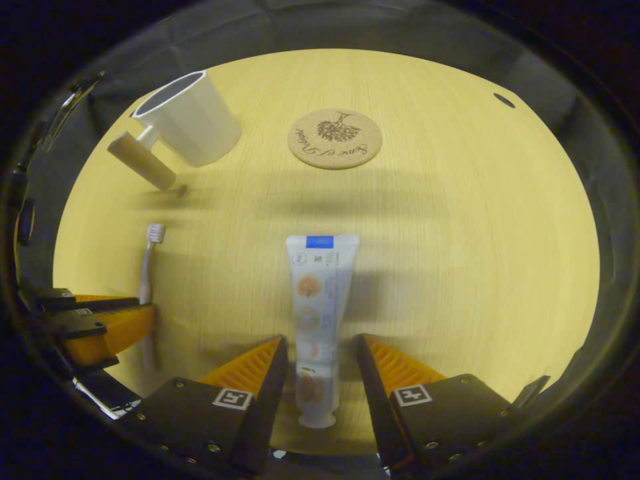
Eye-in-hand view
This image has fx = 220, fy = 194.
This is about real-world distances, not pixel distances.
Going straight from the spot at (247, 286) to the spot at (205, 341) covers 6.7 cm.
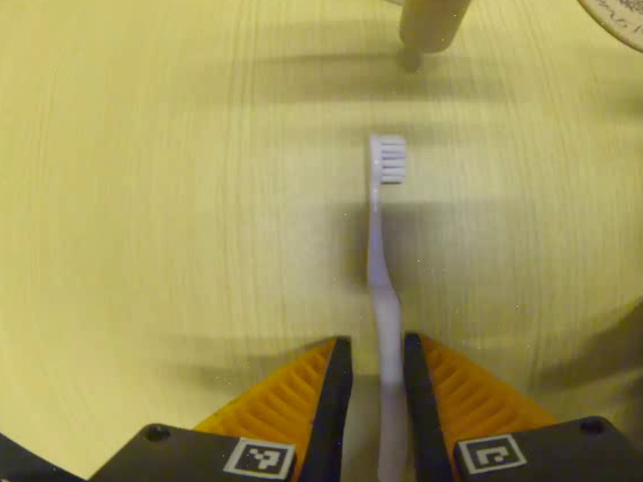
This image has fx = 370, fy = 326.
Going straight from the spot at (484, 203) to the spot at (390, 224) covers 3.9 cm.
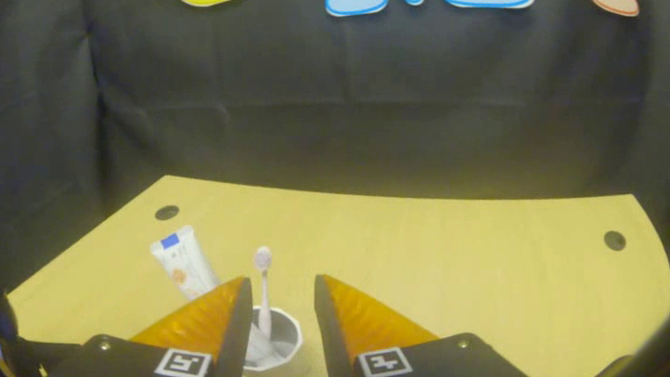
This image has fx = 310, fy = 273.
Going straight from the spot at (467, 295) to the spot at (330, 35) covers 52.2 cm.
